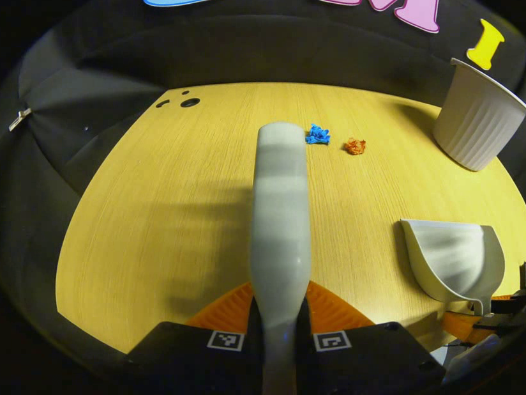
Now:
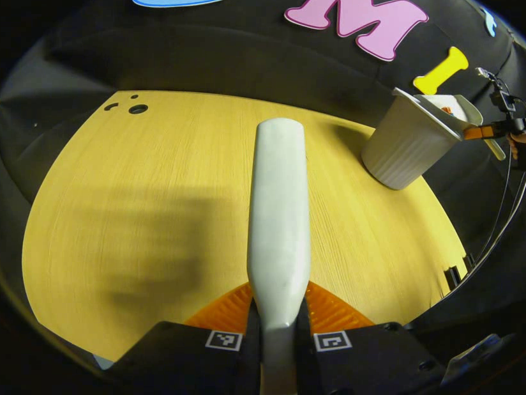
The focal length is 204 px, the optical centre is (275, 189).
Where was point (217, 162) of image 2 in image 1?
hidden
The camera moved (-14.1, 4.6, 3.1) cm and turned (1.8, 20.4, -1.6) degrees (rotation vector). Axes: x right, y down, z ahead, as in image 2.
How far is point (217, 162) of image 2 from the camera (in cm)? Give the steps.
In image 1: hidden, so can't triangulate
Depth by eye: about 36.1 cm
